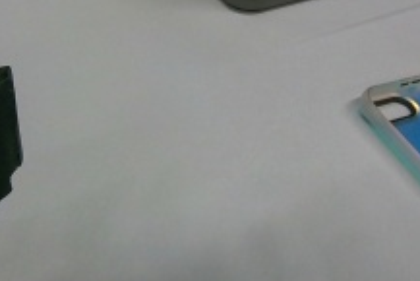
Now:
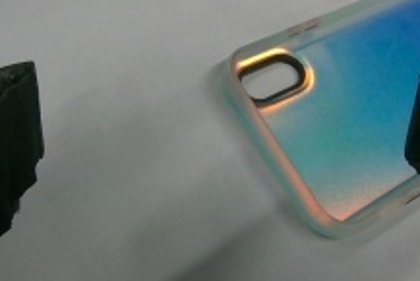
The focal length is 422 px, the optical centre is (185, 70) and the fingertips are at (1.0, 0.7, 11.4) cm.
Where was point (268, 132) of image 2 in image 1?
[402, 136]
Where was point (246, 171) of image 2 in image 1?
[384, 164]
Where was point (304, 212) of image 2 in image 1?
out of view
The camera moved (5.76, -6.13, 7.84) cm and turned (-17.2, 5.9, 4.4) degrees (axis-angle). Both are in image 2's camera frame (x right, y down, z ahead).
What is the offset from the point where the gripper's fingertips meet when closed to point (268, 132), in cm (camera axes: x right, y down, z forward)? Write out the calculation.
In image 1: (402, 136)
Lens distortion: small
Without the rotation = (402, 136) rotated by (17.2, -5.9, -4.4) degrees = (350, -6)
Disparity in y = -6 - 132 = -138 px
Pixels from centre = -6 - 70 = -76 px
Depth = (focal length * move down - pixels from centre * move ahead) / disparity = (422 * (-6.13) - (-76) * 7.84) / (-138) = (-2586.86 - (-595.84)) / (-138) = -1991.02 / (-138) = 14.4 cm
Right of the camera = (x - centre x) * depth / focal length = (268 - 185) * 14.4 / 422 = 2.8 cm
Down from the camera = (y - centre y) * depth / focal length = (132 - 70) * 14.4 / 422 = 2.1 cm
Offset = (right, down, depth) - fingertips = (2.8, 2.1, 14.4) - (1.0, 0.7, 11.4) = (1.8, 1.4, 3.0) cm
If I closed now, would that point be between the fingertips? no
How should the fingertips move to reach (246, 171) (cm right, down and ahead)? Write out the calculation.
In image 1: (384, 164)
Lens distortion: small
Without the rotation = (384, 164) rotated by (17.2, -5.9, -4.4) degrees = (332, 22)
Disparity in y = 22 - 171 = -149 px
Pixels from centre = 22 - 70 = -48 px
Depth = (focal length * move down - pixels from centre * move ahead) / disparity = (422 * (-6.13) - (-48) * 7.84) / (-149) = (-2586.86 - (-376.32)) / (-149) = -2210.54 / (-149) = 14.8 cm
Right of the camera = (x - centre x) * depth / focal length = (246 - 185) * 14.8 / 422 = 2.1 cm
Down from the camera = (y - centre y) * depth / focal length = (171 - 70) * 14.8 / 422 = 3.5 cm
Offset = (right, down, depth) - fingertips = (2.1, 3.5, 14.8) - (1.0, 0.7, 11.4) = (1.1, 2.8, 3.4) cm
If I closed now, would that point be between the fingertips? no
